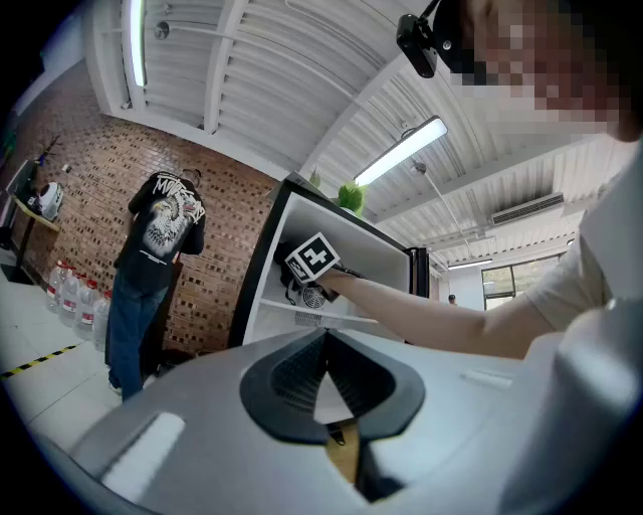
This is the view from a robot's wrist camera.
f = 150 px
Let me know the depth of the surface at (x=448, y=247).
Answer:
2.95 meters
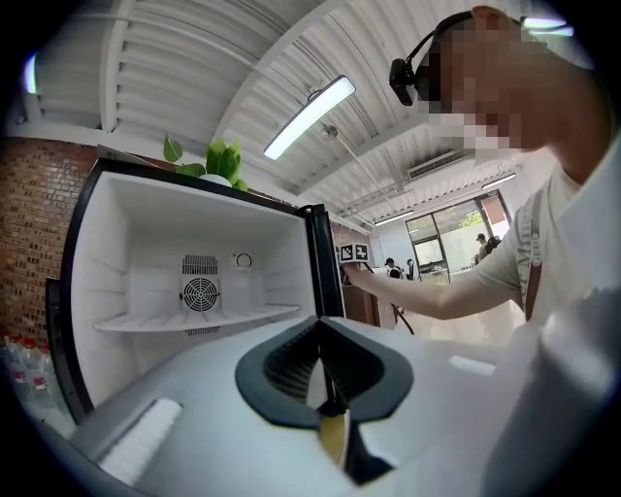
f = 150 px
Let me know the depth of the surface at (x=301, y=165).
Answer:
2.28 meters
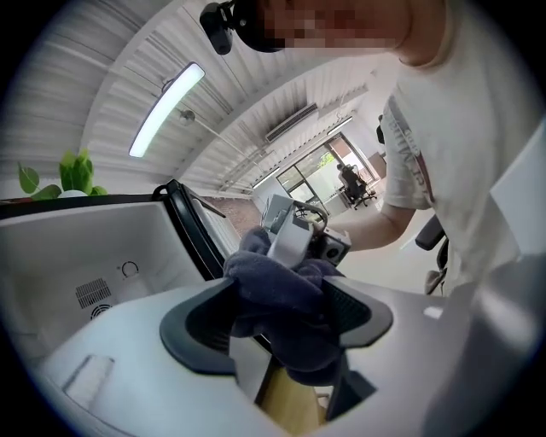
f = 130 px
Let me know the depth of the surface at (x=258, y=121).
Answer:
2.30 meters
